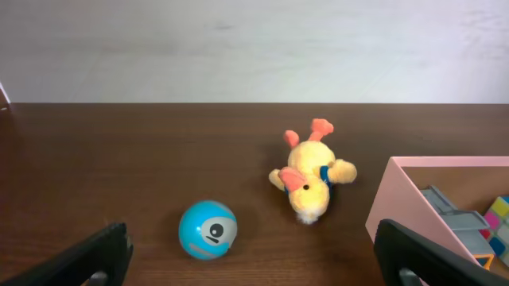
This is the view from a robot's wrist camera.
Prompt: Find the true width of the blue ball. Measure in m. A rough figure will do. Just the number.
Response: 0.05

